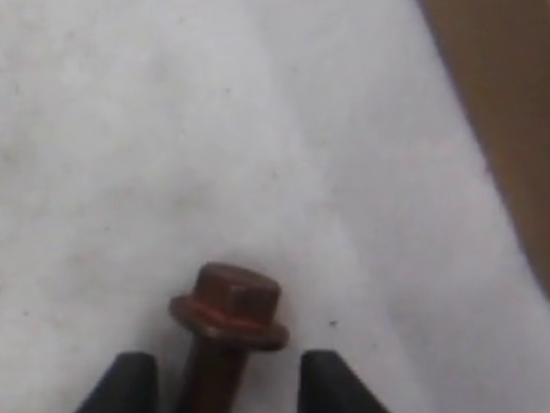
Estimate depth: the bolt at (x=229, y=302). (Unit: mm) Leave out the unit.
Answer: 115
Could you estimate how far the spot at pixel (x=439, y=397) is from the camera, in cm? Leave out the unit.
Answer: 14.4
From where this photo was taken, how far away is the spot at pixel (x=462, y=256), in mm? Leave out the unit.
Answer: 143
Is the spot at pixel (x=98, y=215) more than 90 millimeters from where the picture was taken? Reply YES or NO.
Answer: YES
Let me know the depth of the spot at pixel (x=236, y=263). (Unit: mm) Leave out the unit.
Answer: 132
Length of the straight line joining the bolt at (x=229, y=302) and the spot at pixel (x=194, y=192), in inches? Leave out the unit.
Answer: 0.9
